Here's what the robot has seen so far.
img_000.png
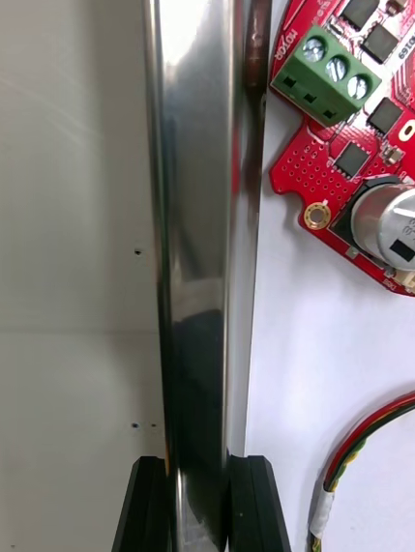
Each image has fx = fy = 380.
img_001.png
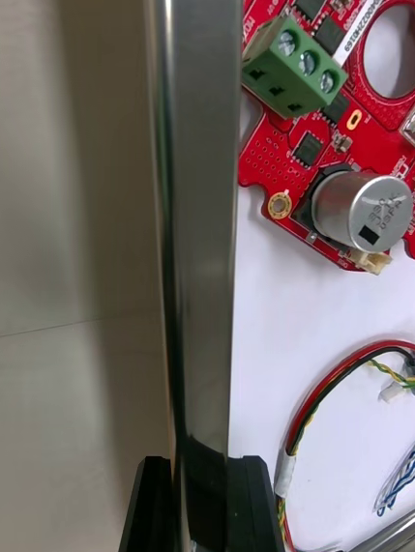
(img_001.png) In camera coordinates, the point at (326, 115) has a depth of 0.116 m.
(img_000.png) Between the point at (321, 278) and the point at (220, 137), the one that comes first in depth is the point at (220, 137).
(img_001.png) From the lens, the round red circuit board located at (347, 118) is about 0.119 m away.
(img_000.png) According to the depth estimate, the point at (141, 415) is 0.124 m from the camera.
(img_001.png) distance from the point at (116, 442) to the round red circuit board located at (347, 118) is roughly 0.137 m
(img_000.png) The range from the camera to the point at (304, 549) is 0.159 m.
